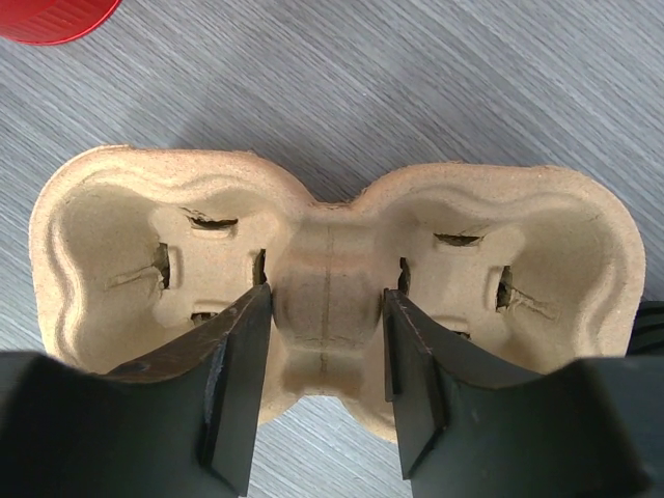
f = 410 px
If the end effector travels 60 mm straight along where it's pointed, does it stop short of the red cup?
yes
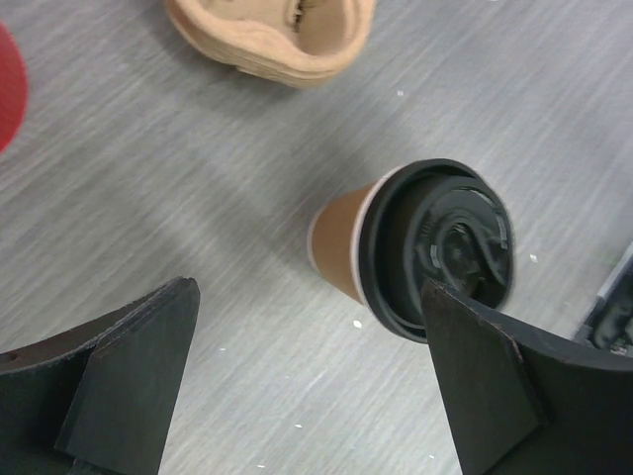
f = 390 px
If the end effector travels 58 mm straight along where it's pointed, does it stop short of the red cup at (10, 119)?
yes
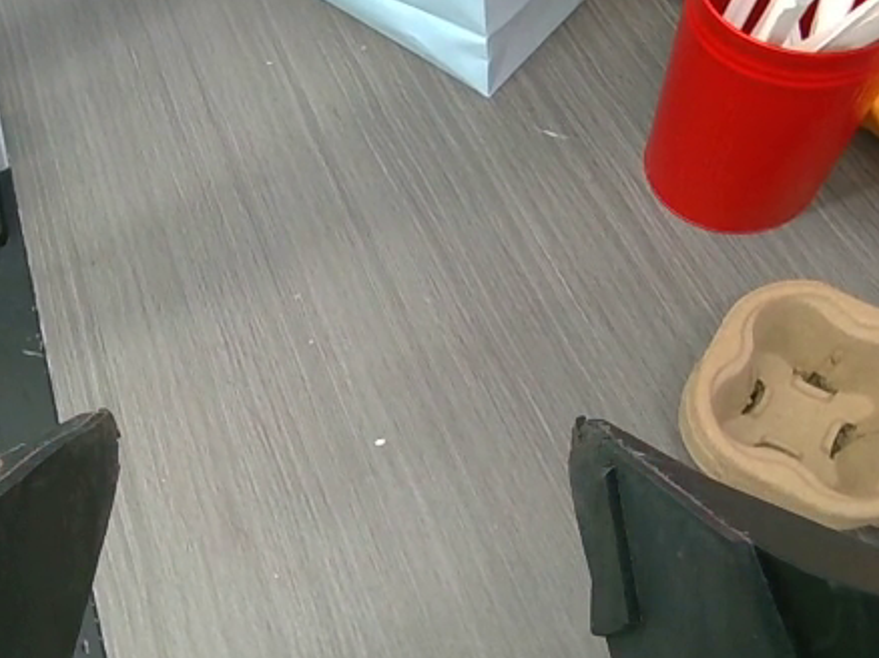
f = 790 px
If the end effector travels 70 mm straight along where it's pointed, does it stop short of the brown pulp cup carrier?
yes
